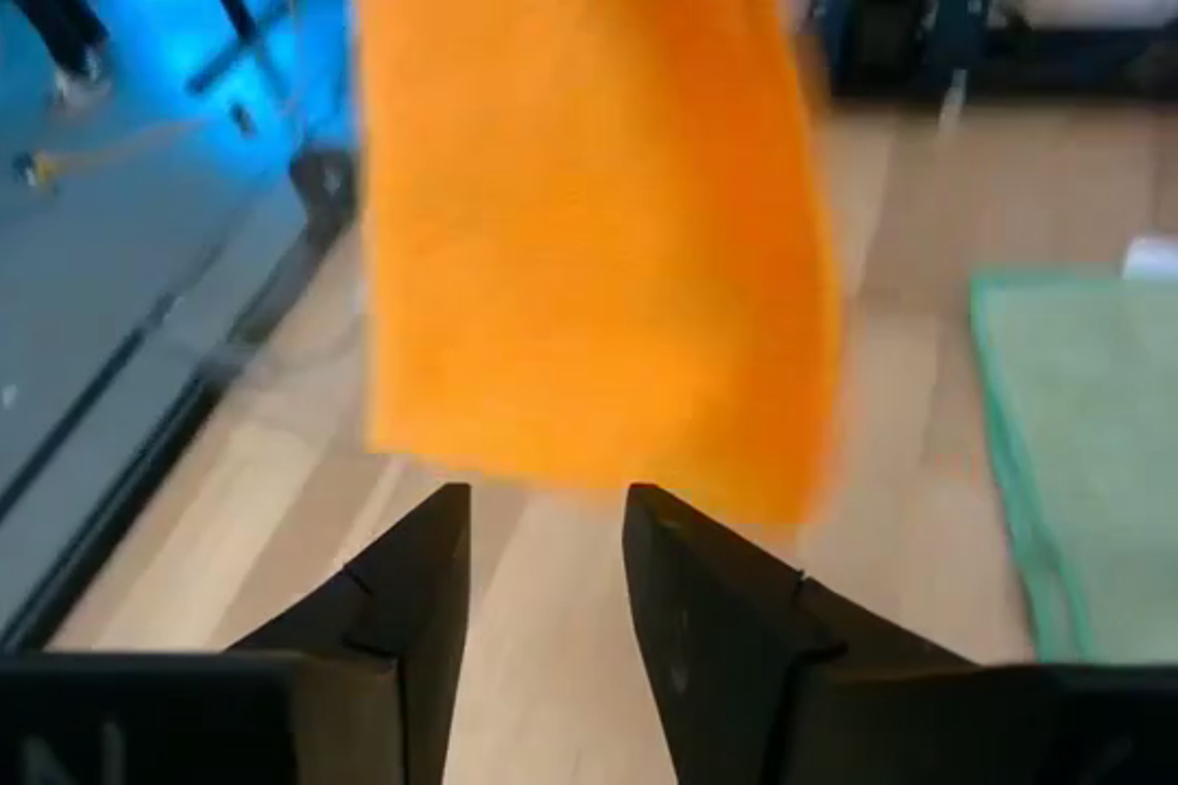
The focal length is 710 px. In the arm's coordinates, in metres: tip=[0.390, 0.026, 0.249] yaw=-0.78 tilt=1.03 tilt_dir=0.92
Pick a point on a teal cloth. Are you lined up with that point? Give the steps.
Teal cloth: pixel (1076, 334)
Going straight down, the gripper lands: below the image
Offset right in the image ~ 0.256 m
Offset up in the image ~ 0.202 m
Image right, in the arm's axes = (cos(yaw), sin(yaw)) = (cos(-0.78), sin(-0.78)) = (0.711, -0.703)
Image up, in the arm's axes = (-sin(yaw), cos(yaw)) = (0.703, 0.711)
Move = offset right * image right + offset up * image up = 0.256 * (0.711, -0.703) + 0.202 * (0.703, 0.711) = (0.324, -0.036) m
Goal = tip + move = (0.390, 0.026) + (0.324, -0.036) = (0.714, -0.010) m
Distance to move = sqrt(0.324**2 + (-0.036)**2) = 0.326 m
Lined up (within 0.02 m)? 0.326 >= 0.02, so no
